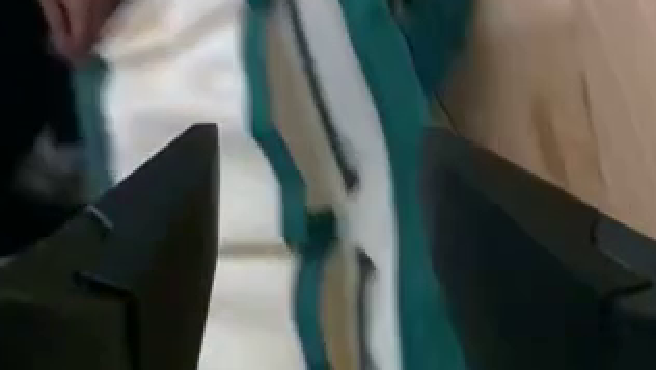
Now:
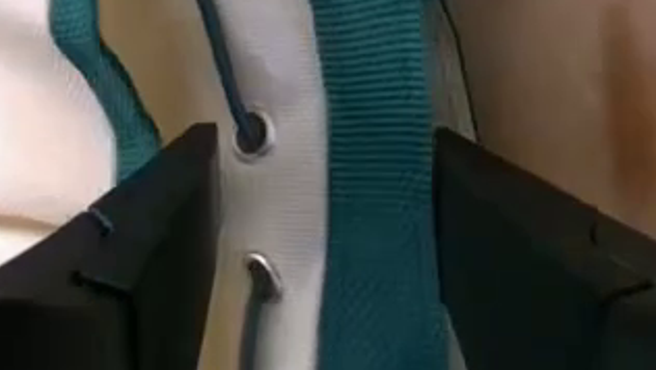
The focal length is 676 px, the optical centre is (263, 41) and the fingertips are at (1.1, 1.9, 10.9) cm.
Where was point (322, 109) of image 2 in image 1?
[386, 159]
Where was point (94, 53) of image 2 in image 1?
[269, 133]
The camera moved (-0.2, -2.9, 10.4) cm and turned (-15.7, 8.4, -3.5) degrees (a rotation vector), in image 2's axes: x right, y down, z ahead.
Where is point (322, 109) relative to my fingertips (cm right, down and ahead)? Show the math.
Match in image 1: (386, 159)
Lens distortion: small
Without the rotation = (386, 159) rotated by (15.7, -8.4, 3.5) degrees = (283, -24)
Shift in y = -24 - 109 = -133 px
Pixels from centre = -24 - 41 = -65 px
Depth = (focal length × move down - pixels from centre × move ahead) / shift = (676 × (-2.9) - (-65) × 10.4) / (-133) = (-1960.4 - (-676)) / (-133) = -1284.4 / (-133) = 9.7 cm
Right of the camera = (x - centre x) × depth / focal length = (322 - 263) × 9.7 / 676 = 0.8 cm
Down from the camera = (y - centre y) × depth / focal length = (109 - 41) × 9.7 / 676 = 1.0 cm
From the fingertips = (right, down, depth) - fingertips = (0.8, 1.0, 9.7) - (1.1, 1.9, 10.9) = (-0.3, -0.9, -1.2) cm
Is that point where the fingertips would close? maybe
